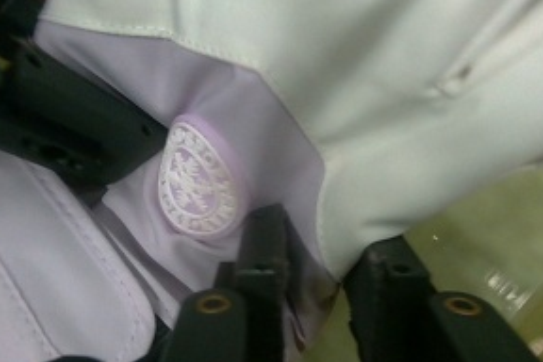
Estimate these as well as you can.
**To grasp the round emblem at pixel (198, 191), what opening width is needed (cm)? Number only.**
1.6

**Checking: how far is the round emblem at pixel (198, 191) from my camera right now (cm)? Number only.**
8.7

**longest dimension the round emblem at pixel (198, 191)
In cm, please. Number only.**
2.3

